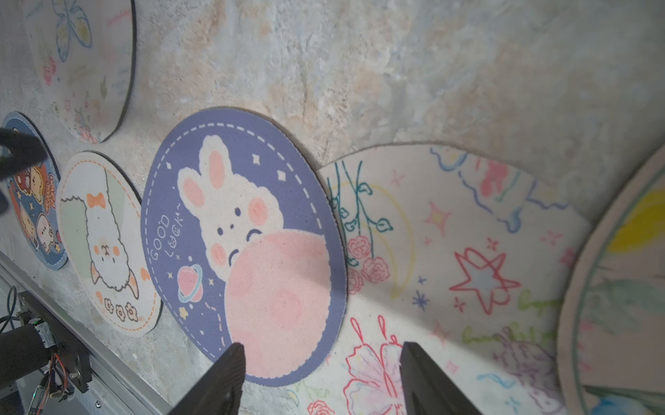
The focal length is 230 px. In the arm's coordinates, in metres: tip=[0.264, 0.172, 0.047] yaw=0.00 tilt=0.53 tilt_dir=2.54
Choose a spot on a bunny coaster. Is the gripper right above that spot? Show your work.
Bunny coaster: at (238, 230)
Spot straight below the gripper: (353, 307)
Offset right in the image: about -0.080 m
Offset up in the image: about 0.032 m
Image right, in the arm's axes = (cos(yaw), sin(yaw)) = (cos(0.00), sin(0.00)) = (1.000, 0.000)
Image up, in the arm's axes = (-sin(yaw), cos(yaw)) = (0.000, 1.000)
Move = offset right * image right + offset up * image up = -0.080 * (1.000, 0.000) + 0.032 * (0.000, 1.000) = (-0.080, 0.032) m
Target = tip + move = (0.264, 0.172) + (-0.080, 0.032) = (0.184, 0.204) m
Length of the move = sqrt((-0.080)^2 + 0.032^2) = 0.086 m
Lined up (within 0.02 m)? 0.086 >= 0.02, so no
